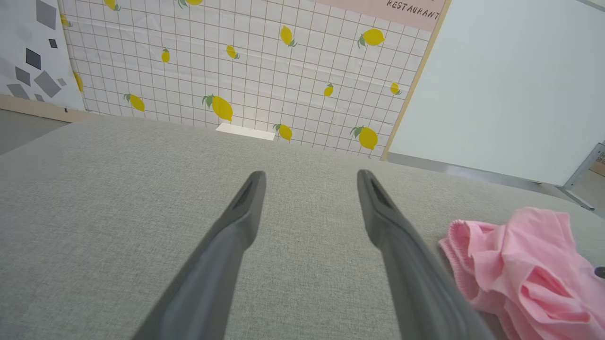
[request] What's the distance from my viewpoint to the lemon-patterned wall at pixel column 246, row 71? Reply in plain English.
[reply] Seen from the camera, the lemon-patterned wall at pixel column 246, row 71 lies at a depth of 809mm.
[request] closest to cam between the point at column 193, row 160 and the point at column 459, row 24? Reply in plain English.
[reply] Measured from the camera, the closer of the point at column 193, row 160 and the point at column 459, row 24 is the point at column 193, row 160.
[request] From the camera, how far is the point at column 451, row 144? Reply in plain English.
[reply] The point at column 451, row 144 sits 1086mm from the camera.
[request] If I drew a straight line from the lemon-patterned wall at pixel column 246, row 71 to the point at column 451, row 144, how long would it be? Reply in plain English.
[reply] Straight-line distance, the lemon-patterned wall at pixel column 246, row 71 to the point at column 451, row 144: 984mm.
[request] distance camera the point at column 315, row 270
Reply in plain English.
[reply] The distance between the lens and the point at column 315, row 270 is 204mm.
[request] Between the point at column 143, row 120 and the point at column 306, row 244, which is at greater depth? Reply in plain English.
[reply] Comparing how far the point at column 143, row 120 and the point at column 306, row 244 are from the camera, the farther is the point at column 143, row 120.
[request] what depth is the point at column 461, row 165 at
Reply in plain English.
[reply] By my estimate, the point at column 461, row 165 is 1145mm from the camera.
[request] I'm wondering how far the point at column 306, row 244 is from the point at column 459, row 24. Reply in plain English.
[reply] Measured point to point, the point at column 459, row 24 and the point at column 306, row 244 are 1022mm apart.
